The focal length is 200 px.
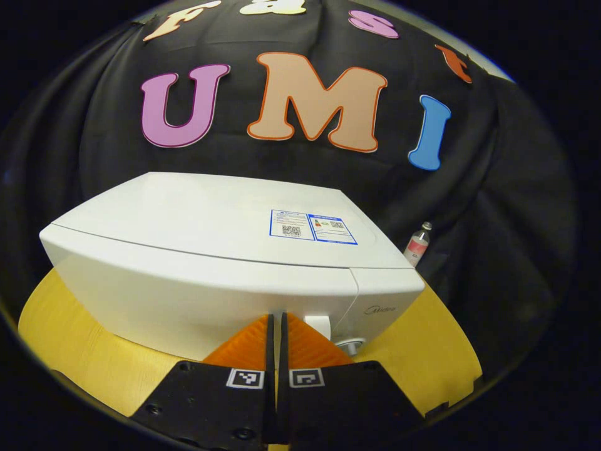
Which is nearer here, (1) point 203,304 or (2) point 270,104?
(1) point 203,304

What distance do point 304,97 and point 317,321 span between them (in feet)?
1.709

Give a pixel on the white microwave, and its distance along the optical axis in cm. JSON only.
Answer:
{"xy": [203, 263], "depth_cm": 11.8}

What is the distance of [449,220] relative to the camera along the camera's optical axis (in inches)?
22.98

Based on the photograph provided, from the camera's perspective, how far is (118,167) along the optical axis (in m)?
0.446

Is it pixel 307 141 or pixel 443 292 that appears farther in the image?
pixel 443 292

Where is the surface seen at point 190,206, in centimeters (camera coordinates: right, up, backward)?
(-11.6, 2.4, -18.8)

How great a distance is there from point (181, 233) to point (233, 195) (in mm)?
109

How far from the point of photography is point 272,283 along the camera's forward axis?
11.7 centimetres

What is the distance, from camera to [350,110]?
43.1cm

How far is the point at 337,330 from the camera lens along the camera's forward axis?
0.152 metres

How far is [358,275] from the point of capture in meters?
0.139

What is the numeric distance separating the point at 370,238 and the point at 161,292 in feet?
0.635

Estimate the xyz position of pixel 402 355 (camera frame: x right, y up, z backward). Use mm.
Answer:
(208, -281, -272)

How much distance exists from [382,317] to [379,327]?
0.075ft

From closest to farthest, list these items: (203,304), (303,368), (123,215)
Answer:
(303,368)
(203,304)
(123,215)

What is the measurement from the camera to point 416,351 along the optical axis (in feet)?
0.906

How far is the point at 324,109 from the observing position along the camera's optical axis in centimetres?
42.7
